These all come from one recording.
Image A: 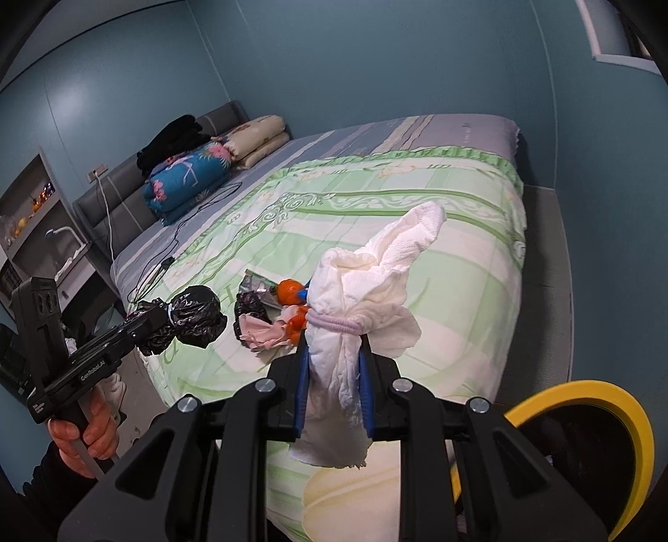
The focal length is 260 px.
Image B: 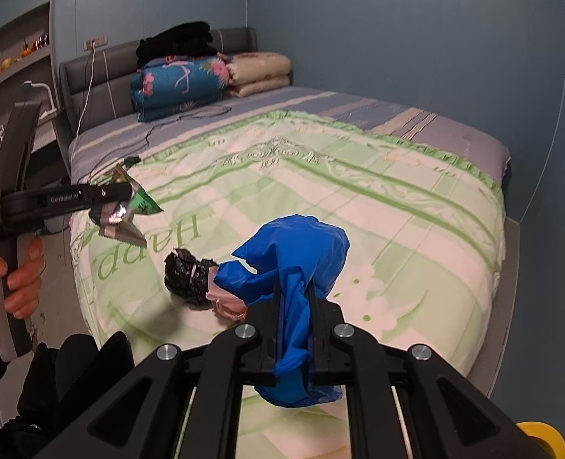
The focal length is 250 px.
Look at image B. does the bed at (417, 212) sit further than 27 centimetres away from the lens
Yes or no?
Yes
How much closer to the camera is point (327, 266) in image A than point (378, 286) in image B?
21.1 centimetres
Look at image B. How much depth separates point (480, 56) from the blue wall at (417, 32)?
19.6 centimetres
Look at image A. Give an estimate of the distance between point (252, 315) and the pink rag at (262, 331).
4.5 centimetres
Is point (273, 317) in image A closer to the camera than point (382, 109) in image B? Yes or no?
Yes
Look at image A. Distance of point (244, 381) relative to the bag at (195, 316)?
18.2 centimetres
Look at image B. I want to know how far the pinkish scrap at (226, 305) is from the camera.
28.2 centimetres
